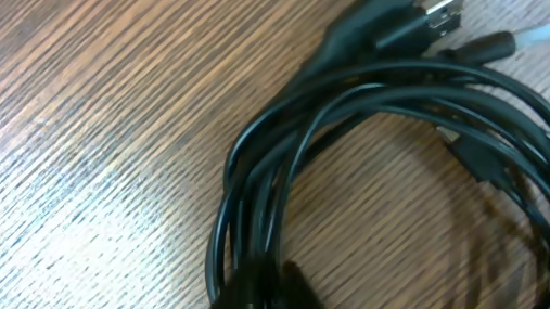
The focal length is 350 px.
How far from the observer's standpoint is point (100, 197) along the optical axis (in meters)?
0.109

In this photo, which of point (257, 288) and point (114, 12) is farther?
point (114, 12)

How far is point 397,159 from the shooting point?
115mm

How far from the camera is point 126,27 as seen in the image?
0.343ft

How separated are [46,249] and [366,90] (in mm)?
109

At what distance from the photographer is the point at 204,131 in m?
0.110

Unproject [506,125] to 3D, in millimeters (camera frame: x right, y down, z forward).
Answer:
(68, -9, 102)

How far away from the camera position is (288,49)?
109mm

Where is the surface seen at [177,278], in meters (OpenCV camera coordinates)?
(-0.032, 0.040, 0.114)

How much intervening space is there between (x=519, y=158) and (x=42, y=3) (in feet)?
0.489

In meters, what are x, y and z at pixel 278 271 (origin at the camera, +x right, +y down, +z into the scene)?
(0.001, 0.032, 0.095)

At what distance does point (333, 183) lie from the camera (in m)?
0.114

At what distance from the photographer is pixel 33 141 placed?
0.106 m

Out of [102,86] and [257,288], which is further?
[102,86]

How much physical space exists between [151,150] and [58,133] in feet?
0.093

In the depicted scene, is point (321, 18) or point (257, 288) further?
point (321, 18)

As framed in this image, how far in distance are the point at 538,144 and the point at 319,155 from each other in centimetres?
6.5

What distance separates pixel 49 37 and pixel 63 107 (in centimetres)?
2.1

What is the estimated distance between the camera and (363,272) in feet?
0.388

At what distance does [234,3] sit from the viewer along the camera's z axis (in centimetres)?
10.6

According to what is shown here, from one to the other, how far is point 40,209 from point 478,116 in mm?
135
